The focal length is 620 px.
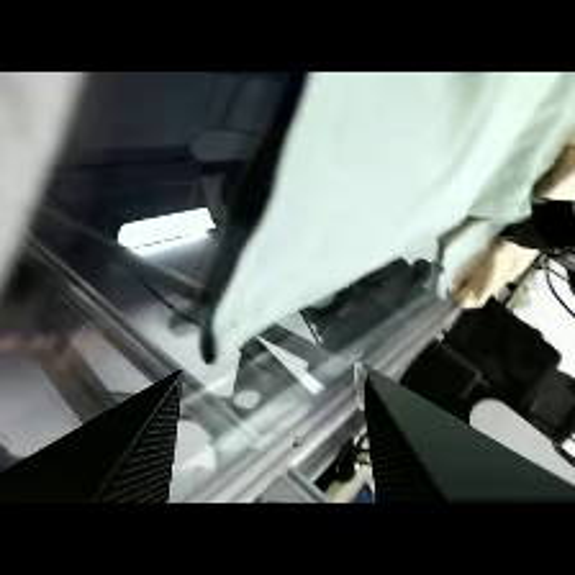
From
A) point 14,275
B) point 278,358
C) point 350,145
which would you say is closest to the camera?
point 14,275

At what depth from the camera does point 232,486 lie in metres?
0.437

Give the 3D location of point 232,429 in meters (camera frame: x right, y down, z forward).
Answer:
(-0.023, 0.084, 0.391)

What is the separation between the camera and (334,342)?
0.458m

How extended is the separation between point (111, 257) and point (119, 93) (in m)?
0.060

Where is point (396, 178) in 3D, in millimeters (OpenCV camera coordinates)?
(71, -66, 340)

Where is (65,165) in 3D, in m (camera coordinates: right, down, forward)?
(-0.056, -0.036, 0.170)

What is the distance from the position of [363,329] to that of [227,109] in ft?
1.056

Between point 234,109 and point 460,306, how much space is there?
76.1 cm

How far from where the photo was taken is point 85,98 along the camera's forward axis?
0.530ft

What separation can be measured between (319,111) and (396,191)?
0.404ft

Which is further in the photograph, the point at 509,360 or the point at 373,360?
the point at 509,360

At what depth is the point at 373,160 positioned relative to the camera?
30.3cm

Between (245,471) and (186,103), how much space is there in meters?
0.321

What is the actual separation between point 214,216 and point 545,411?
1.891 meters

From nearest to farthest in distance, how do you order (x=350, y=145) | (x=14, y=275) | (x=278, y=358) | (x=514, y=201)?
1. (x=14, y=275)
2. (x=350, y=145)
3. (x=278, y=358)
4. (x=514, y=201)

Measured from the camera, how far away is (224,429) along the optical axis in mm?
380

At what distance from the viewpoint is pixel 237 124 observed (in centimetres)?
21.3

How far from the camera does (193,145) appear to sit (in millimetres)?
204

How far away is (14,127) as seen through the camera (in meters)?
0.150

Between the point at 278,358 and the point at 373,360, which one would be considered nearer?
the point at 278,358

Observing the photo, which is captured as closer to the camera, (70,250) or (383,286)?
(70,250)

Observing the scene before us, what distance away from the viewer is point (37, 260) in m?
0.185
